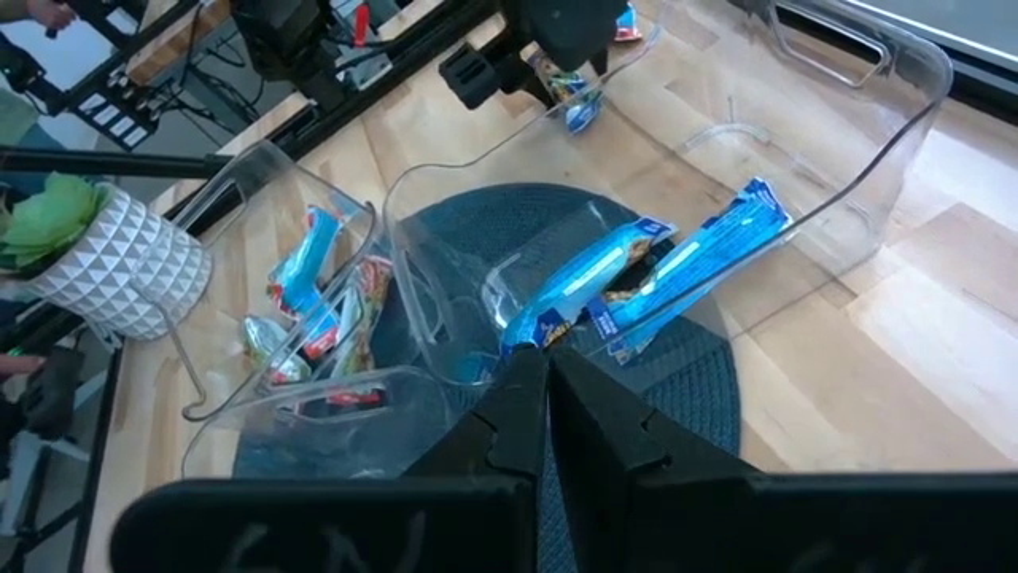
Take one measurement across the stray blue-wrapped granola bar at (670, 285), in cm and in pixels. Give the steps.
Physical size ≈ 12.9 cm
Edges: (602, 337), (778, 204)
Size in the image = √((778 - 602)² + (337 - 204)²) = 221 px
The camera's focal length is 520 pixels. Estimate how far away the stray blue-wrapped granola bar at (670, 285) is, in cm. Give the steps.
Depth = focal length · physical size / size in the image = 520 · 12.9 / 221 = 30.4 cm
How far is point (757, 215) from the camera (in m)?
0.297
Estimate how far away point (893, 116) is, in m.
0.316
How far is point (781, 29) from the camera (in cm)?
39.4
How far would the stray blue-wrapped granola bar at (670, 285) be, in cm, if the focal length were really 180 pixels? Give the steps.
Depth = focal length · physical size / size in the image = 180 · 12.9 / 221 = 10.5 cm
